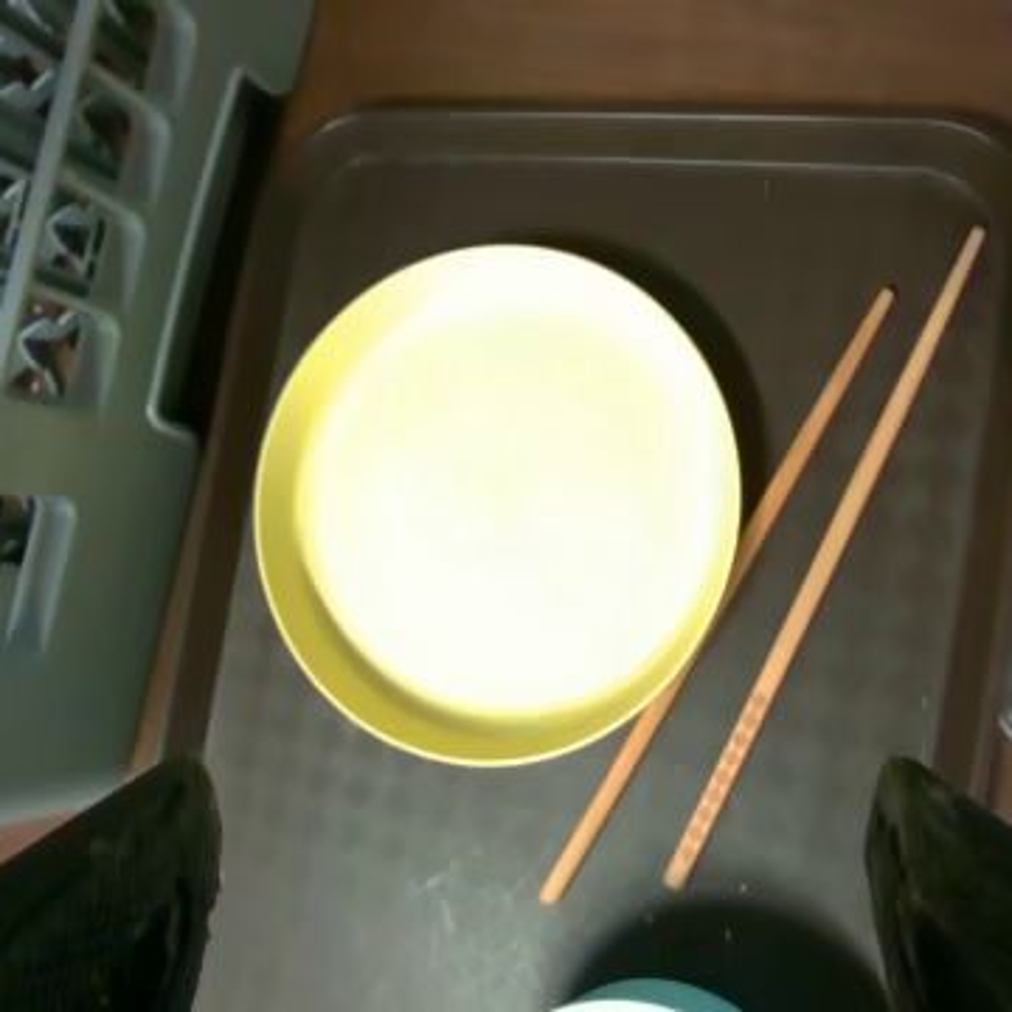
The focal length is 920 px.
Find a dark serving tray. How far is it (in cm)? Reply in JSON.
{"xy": [760, 215], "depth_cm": 32.1}
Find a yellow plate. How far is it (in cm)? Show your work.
Pixel: (498, 496)
Opposite edges: (497, 248), (497, 763)
Size in pixels = 763 − 248 = 515 px
Real size ≈ 18.6 cm
Depth = focal length × real size ÷ size in pixels = 920 × 18.6 ÷ 515 = 33.2 cm
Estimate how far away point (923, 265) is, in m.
0.301
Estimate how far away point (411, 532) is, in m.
0.351
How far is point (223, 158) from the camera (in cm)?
37.2
